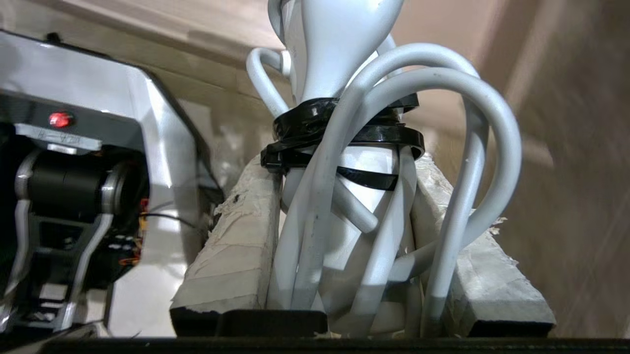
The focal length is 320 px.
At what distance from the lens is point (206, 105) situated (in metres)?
0.79

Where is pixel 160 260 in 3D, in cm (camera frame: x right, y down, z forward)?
(-30.8, 16.1, 62.3)

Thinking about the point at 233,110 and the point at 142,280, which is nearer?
the point at 142,280

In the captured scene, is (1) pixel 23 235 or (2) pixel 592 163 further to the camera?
(1) pixel 23 235

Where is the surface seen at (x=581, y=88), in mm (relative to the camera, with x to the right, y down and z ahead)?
(434, -148, 520)

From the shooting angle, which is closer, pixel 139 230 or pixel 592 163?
pixel 592 163

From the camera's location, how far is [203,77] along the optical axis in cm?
76.8

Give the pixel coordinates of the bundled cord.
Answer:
(472, 162)

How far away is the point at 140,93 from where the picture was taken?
0.53 metres

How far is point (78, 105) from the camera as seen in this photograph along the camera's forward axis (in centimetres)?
52.2

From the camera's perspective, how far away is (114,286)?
2.025 ft

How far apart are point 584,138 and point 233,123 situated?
70.9 centimetres

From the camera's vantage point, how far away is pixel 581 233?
462 mm

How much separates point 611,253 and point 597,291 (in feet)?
0.18

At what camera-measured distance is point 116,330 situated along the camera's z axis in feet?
2.03

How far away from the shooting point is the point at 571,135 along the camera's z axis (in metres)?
0.52

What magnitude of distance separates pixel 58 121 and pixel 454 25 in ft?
2.33

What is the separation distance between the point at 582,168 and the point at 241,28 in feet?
1.91
